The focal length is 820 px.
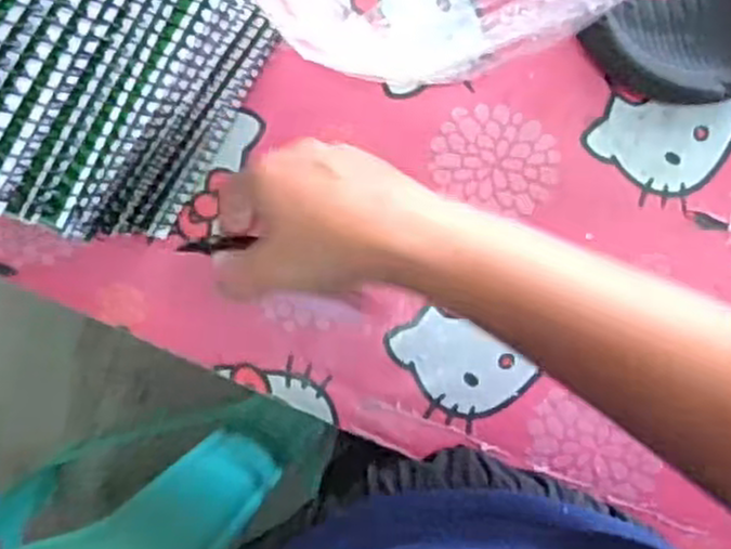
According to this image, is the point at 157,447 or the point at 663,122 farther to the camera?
the point at 157,447

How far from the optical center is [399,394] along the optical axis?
17.12 inches

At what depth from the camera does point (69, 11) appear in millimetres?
263

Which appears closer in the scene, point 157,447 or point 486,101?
point 486,101

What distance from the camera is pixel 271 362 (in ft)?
1.45

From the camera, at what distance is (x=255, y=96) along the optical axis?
440mm

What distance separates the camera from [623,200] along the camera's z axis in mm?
421

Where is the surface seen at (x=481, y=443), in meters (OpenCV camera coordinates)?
(0.061, 0.084, 0.428)

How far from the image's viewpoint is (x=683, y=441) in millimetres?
310

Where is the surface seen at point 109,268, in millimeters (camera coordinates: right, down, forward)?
(-133, -6, 445)

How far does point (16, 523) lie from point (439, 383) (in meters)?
1.00

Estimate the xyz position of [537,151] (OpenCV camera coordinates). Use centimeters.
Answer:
(9.3, -6.7, 42.7)

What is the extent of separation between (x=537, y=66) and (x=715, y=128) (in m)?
0.10

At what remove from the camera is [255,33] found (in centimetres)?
40.1

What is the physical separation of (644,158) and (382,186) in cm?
16.7

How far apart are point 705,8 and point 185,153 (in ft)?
0.92

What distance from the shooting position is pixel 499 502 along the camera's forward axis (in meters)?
0.38

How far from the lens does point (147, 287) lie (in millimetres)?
443

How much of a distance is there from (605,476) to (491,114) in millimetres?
196

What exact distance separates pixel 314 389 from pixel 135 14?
21.8 centimetres
